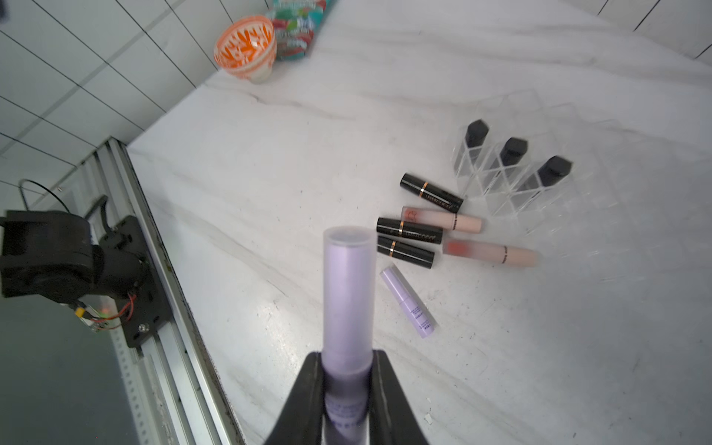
The picture puts the spot at (409,289) at a depth of 30.2cm.
The picture puts the spot at (86,268) at a depth of 30.1cm.
The picture puts the spot at (389,276) at a depth of 29.6cm.
The picture puts the spot at (552,21) at a depth of 37.3cm.
The picture puts the spot at (66,297) at a depth of 30.7cm.
The picture puts the spot at (427,409) at a depth of 26.1cm.
